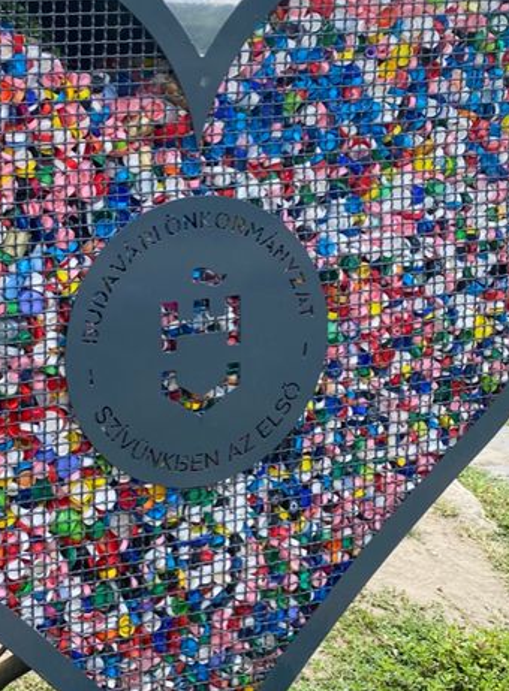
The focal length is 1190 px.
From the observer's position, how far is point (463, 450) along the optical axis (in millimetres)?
2975

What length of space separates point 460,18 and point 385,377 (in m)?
0.84

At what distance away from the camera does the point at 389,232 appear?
2.73 metres

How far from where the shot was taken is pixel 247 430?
8.69ft

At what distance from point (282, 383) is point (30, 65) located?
2.95ft

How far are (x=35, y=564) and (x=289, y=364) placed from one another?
699mm

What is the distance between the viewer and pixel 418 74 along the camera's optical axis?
8.73 ft

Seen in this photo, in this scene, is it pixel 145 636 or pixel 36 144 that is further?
pixel 145 636

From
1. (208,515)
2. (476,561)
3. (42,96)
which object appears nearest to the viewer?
(42,96)

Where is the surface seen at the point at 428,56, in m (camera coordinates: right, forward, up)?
(0.39, 2.67, 0.65)

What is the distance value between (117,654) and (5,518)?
1.50 feet

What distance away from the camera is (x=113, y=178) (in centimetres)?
238

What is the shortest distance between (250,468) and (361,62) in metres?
0.94

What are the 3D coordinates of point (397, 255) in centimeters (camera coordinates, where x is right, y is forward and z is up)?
(33, 275, 21)

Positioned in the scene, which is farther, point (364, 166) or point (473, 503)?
point (473, 503)

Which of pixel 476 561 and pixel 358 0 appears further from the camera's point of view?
pixel 476 561

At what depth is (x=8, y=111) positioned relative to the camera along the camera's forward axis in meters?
2.26

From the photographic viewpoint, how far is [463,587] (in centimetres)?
417

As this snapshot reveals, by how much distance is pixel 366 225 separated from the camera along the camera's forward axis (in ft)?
8.85

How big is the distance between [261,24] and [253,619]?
1.36 meters

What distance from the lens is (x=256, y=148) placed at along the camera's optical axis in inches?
99.4

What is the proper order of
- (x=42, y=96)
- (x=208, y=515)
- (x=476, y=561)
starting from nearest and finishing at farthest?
(x=42, y=96), (x=208, y=515), (x=476, y=561)

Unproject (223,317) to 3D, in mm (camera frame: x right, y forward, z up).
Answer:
(-66, 2549, 60)
